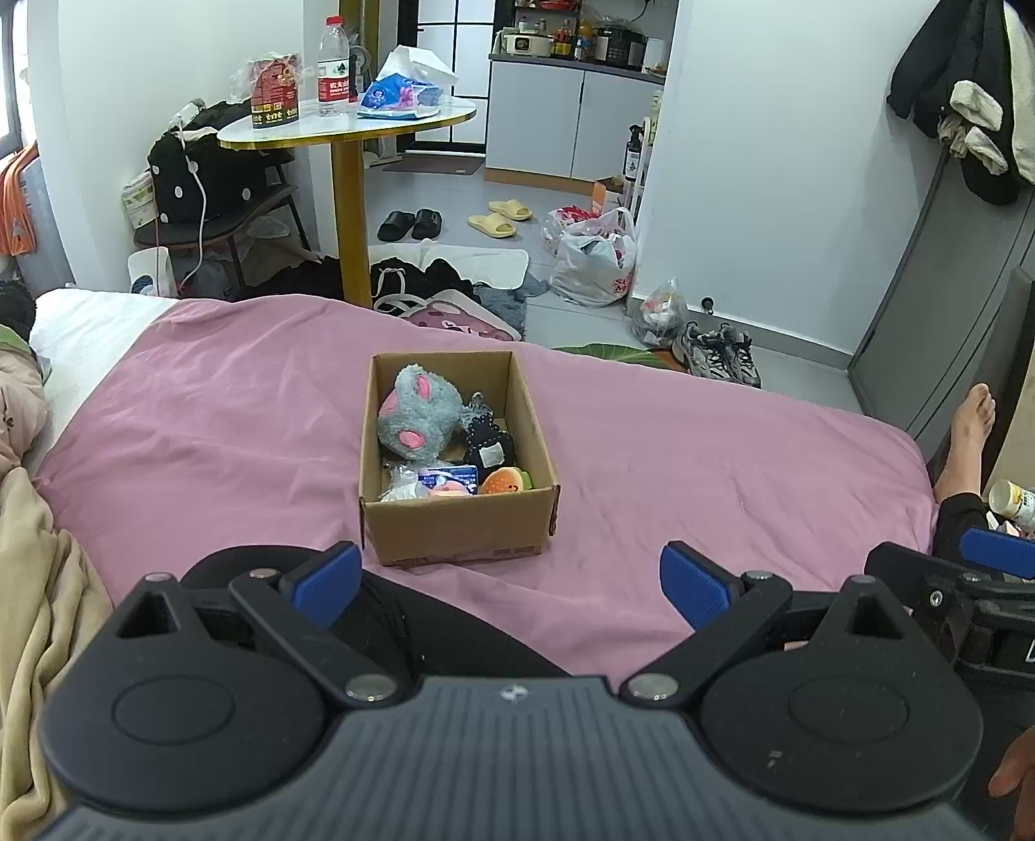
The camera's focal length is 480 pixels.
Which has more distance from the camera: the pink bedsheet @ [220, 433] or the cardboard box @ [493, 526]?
The pink bedsheet

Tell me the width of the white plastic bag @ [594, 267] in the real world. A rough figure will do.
Roughly 10 inches

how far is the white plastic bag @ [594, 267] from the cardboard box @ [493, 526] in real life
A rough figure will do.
Roughly 49 inches

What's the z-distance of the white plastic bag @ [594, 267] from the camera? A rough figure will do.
Roughly 57 inches

